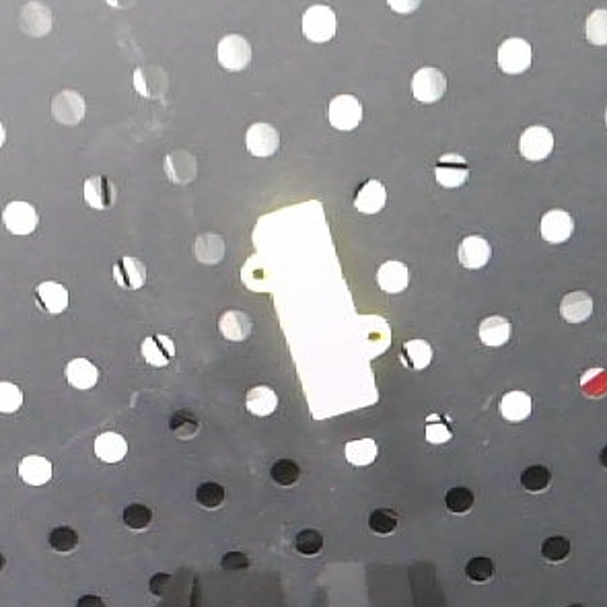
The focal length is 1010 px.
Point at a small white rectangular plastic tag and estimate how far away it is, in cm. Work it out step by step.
Pixel: (319, 315)
Opposite edges: (270, 214), (367, 407)
Span in the image = √((367 − 270)² + (407 − 214)²) = 216 px
Physical span ≈ 3.9 cm
Distance from the camera = focal length × physical span ÷ span in the image = 1010 × 3.9 ÷ 216 = 18.2 cm
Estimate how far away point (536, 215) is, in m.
0.186
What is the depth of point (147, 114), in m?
0.181
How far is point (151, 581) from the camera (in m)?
0.206
